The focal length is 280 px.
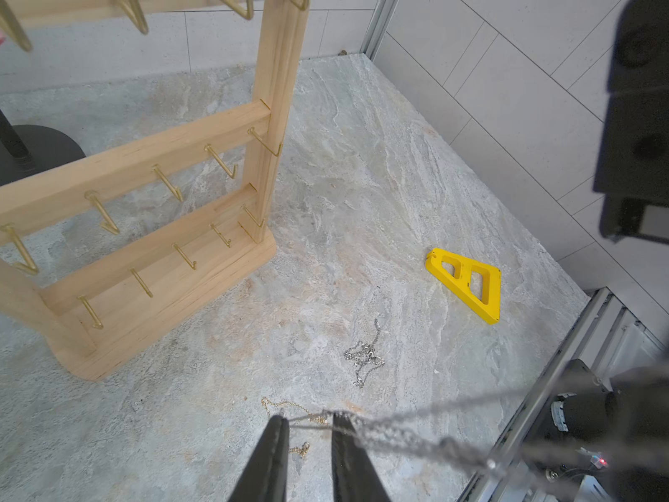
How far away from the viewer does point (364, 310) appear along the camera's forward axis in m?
0.377

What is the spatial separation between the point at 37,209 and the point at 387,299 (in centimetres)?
35.9

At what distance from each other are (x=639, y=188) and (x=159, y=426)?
33.8cm

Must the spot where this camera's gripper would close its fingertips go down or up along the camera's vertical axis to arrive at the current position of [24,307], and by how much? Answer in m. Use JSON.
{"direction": "up", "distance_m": 0.022}

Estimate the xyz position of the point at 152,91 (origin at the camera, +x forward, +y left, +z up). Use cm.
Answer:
(43.1, 28.9, 23.5)

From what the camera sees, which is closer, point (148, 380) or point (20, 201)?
point (20, 201)

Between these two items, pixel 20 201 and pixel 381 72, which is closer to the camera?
pixel 20 201

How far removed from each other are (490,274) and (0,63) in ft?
2.414

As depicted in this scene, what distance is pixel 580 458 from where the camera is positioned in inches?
14.80

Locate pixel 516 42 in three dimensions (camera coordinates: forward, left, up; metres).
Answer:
(0.548, -0.322, 0.349)

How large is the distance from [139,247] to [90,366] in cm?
12.0

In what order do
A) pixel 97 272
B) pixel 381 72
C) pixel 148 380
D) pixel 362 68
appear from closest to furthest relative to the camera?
pixel 97 272
pixel 148 380
pixel 362 68
pixel 381 72

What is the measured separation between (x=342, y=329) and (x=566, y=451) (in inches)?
12.86

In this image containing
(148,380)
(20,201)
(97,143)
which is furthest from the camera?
(97,143)

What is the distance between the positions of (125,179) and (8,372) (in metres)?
0.223

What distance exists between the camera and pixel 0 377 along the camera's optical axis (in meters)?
0.218

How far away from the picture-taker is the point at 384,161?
1.783 feet

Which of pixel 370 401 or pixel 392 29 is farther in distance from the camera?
pixel 392 29

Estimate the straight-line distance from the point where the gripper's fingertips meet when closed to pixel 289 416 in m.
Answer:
0.224

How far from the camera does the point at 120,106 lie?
15.66 inches

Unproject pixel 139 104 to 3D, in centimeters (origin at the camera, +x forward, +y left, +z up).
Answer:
(41.1, 29.6, 20.7)

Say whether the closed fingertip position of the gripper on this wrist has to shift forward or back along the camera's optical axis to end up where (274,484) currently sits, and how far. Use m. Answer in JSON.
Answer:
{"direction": "back", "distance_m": 0.030}

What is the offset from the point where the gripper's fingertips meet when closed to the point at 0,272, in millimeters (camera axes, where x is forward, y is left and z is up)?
(50, 182, 44)

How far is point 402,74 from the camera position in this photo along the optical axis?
711mm

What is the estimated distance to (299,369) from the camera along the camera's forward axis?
0.311 metres

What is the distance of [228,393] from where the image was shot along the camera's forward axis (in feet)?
0.902

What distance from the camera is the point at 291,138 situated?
0.488 metres
